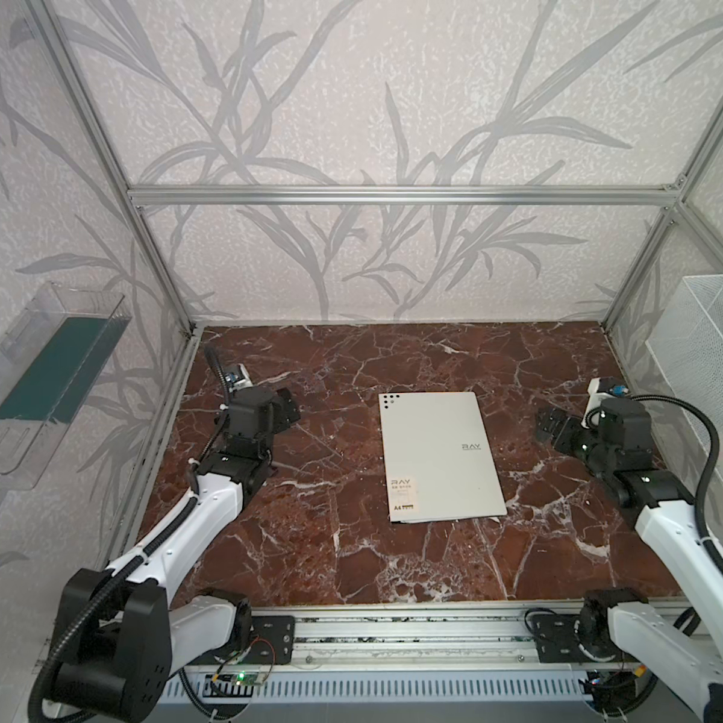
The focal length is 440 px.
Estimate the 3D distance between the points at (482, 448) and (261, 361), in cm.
59.7
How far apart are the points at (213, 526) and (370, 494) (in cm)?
43.1
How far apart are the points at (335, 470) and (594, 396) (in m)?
0.537
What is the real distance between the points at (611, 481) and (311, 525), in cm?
55.4
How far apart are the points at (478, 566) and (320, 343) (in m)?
0.665
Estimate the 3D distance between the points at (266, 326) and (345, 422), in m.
0.404
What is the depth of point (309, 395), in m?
1.089
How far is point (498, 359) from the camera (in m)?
1.169
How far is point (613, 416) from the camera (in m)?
0.625
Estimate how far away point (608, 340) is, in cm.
123.9
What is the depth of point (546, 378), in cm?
112.1
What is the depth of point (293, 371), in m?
1.138
